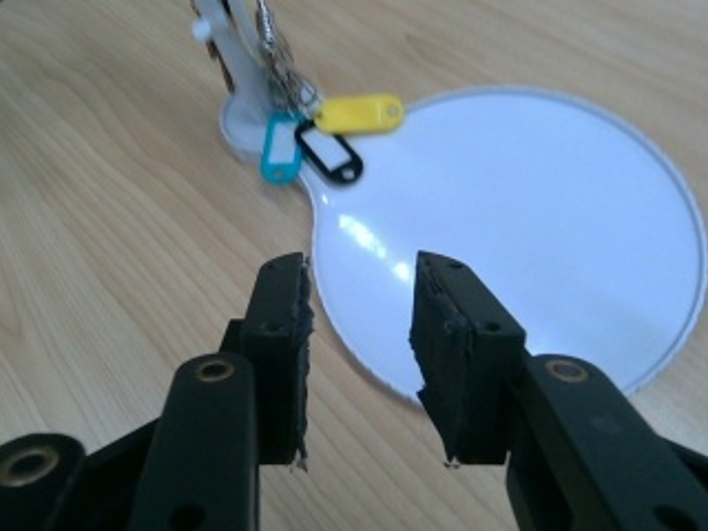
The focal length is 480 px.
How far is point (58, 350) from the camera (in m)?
0.261
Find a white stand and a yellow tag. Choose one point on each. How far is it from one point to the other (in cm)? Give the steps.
White stand: pixel (233, 109), depth: about 28.6 cm
Yellow tag: pixel (361, 111), depth: about 25.8 cm
Difference in the image plane: about 7.5 cm
Depth difference = 28.6 - 25.8 = 2.8 cm
Total distance = sqrt(difference in the image plane^2 + depth difference^2) = sqrt(7.5^2 + 2.8^2) = 8.0 cm
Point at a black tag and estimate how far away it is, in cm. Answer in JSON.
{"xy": [330, 155], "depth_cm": 25.4}
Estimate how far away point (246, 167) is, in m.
0.283
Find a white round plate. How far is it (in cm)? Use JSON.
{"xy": [536, 222], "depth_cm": 21.9}
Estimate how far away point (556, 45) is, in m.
0.270
